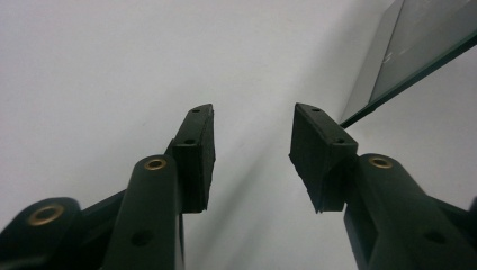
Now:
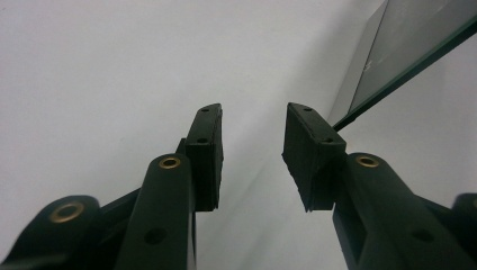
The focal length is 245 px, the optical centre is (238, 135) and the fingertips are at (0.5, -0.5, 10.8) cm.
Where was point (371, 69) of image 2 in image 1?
[392, 60]
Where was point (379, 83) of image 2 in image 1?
[400, 75]
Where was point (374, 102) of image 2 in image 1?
[394, 94]
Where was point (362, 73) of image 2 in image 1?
[382, 65]
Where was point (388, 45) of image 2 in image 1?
[409, 37]
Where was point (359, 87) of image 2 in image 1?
[379, 78]
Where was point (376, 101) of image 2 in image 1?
[396, 93]
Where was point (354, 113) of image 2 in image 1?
[375, 103]
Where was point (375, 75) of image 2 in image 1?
[395, 67]
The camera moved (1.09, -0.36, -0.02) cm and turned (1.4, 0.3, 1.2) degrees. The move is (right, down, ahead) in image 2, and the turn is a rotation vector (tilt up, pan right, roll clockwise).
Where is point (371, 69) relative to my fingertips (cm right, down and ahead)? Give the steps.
Same point in image 1: (392, 60)
Lens distortion: small
Without the rotation = (392, 60) rotated by (-1.4, -0.3, -1.2) degrees = (388, 64)
Parallax in x = 388 - 371 = 17 px
Pixels from centre = 388 - 238 = 150 px
Depth = (focal length × move right - pixels from centre × move ahead) / parallax = (245 × 1.09 - 150 × (-0.02)) / 17 = (267.05 - (-3)) / 17 = 270.05 / 17 = 15.9 cm
Right of the camera = (x - centre x) × depth / focal length = (371 - 238) × 15.9 / 245 = 8.6 cm
Down from the camera = (y - centre y) × depth / focal length = (69 - 135) × 15.9 / 245 = -4.3 cm
Offset = (right, down, depth) - fingertips = (8.6, -4.3, 15.9) - (0.5, -0.5, 10.8) = (8.1, -3.8, 5.1) cm
Between the fingers? no
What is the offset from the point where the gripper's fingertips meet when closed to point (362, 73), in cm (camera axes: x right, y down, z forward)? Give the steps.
Same point in image 1: (382, 65)
Lens distortion: small
Without the rotation = (382, 65) rotated by (-1.4, -0.3, -1.2) degrees = (378, 69)
Parallax in x = 378 - 362 = 16 px
Pixels from centre = 378 - 238 = 140 px
Depth = (focal length × move right - pixels from centre × move ahead) / parallax = (245 × 1.09 - 140 × (-0.02)) / 16 = (267.05 - (-2.8)) / 16 = 269.85 / 16 = 16.9 cm
Right of the camera = (x - centre x) × depth / focal length = (362 - 238) × 16.9 / 245 = 8.6 cm
Down from the camera = (y - centre y) × depth / focal length = (73 - 135) × 16.9 / 245 = -4.3 cm
Offset = (right, down, depth) - fingertips = (8.6, -4.3, 16.9) - (0.5, -0.5, 10.8) = (8.1, -3.8, 6.1) cm
Between the fingers? no
